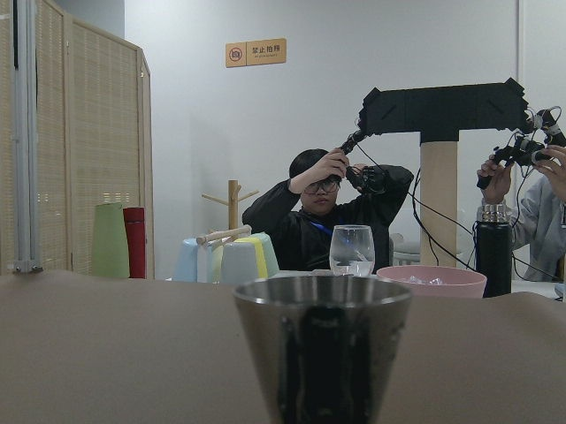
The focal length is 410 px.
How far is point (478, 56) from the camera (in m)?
2.289
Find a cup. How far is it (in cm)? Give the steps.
Pixel: (352, 252)
Endpoints: (330, 250), (374, 250)
Span in the image = 374 - 330 = 44 px
Actual span ≈ 7.5 cm
Depth = focal length · actual span / span in the image = 410 · 7.5 / 44 = 69.9 cm
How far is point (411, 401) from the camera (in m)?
0.290
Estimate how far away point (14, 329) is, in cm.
45.5
